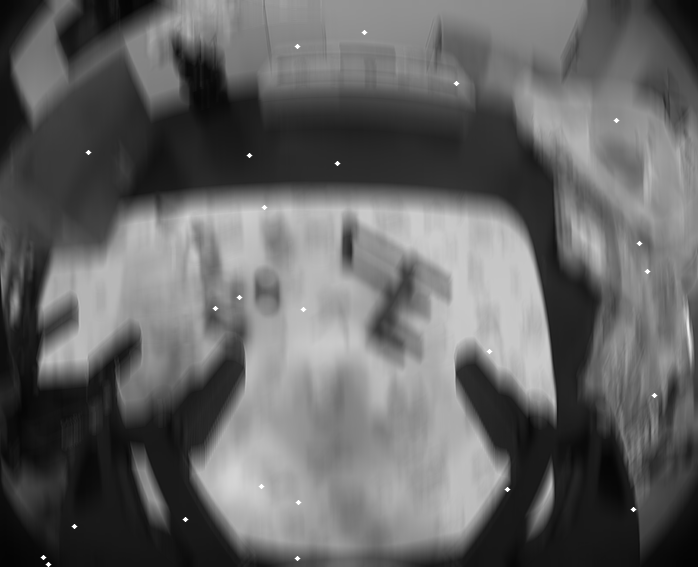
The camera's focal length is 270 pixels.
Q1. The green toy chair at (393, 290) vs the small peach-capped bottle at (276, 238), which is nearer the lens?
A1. The green toy chair.

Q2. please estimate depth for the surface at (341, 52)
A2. 363 millimetres.

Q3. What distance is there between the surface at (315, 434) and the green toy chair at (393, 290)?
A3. 143 millimetres.

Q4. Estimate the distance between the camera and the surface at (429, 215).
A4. 299 millimetres.

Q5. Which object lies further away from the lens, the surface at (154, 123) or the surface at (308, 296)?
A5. The surface at (154, 123).

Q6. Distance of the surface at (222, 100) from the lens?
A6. 389 millimetres.

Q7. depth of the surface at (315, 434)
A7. 205 millimetres.

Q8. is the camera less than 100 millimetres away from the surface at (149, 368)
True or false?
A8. False.

